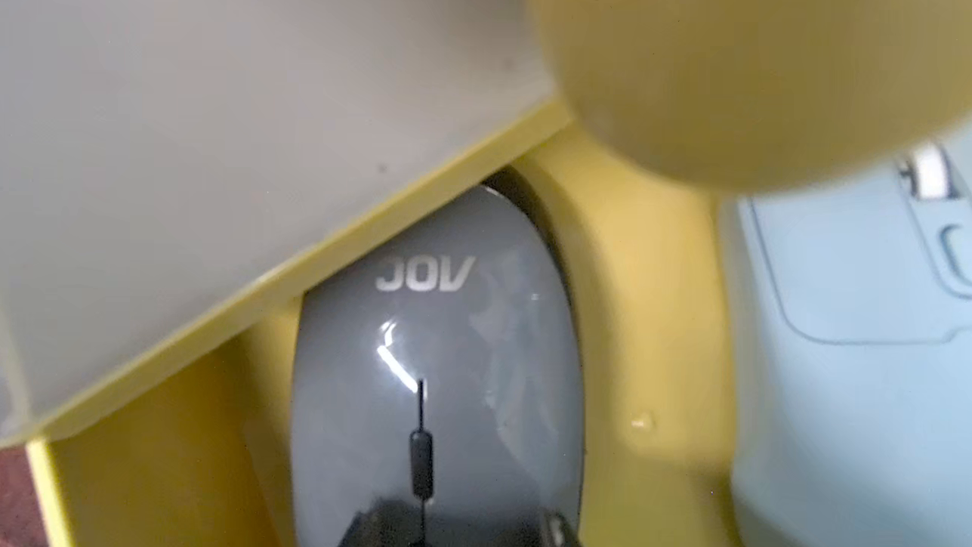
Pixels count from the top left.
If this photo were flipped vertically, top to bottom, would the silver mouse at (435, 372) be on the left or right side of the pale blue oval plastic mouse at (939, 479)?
Left
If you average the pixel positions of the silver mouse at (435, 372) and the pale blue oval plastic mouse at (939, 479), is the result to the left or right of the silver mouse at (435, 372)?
Right
